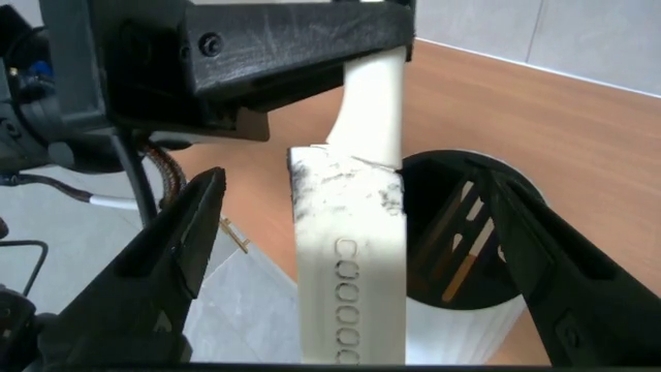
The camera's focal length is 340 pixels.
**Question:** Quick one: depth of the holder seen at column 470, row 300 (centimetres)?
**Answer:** 22.6 cm.

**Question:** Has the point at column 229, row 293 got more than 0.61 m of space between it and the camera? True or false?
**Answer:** True.

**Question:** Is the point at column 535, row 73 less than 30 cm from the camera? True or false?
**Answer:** False.

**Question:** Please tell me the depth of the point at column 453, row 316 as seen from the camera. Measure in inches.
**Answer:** 8.8 in, roughly.

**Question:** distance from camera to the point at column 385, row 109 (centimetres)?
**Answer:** 11.9 cm from the camera.

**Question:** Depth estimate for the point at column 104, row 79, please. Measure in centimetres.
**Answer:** That's 10.1 cm.

